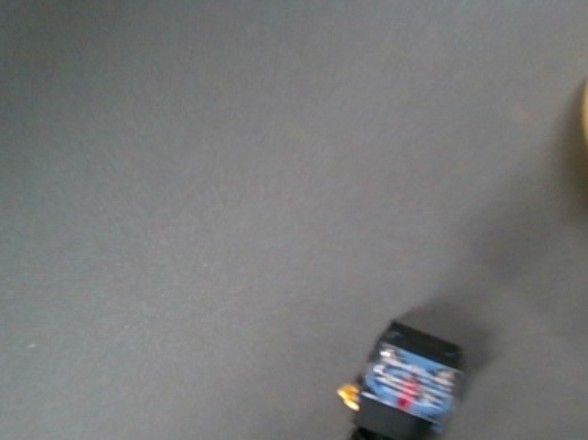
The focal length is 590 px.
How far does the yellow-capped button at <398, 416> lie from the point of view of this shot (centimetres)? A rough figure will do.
Depth: 22cm.
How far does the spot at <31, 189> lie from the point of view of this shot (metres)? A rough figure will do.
Looks like 0.28m.
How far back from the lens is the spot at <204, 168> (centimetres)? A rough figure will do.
I'd estimate 25cm.
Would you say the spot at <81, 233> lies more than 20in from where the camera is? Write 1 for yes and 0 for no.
0
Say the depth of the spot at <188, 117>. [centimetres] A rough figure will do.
The camera is 25cm from the spot at <188, 117>.
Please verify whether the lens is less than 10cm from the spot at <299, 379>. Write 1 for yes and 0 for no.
0
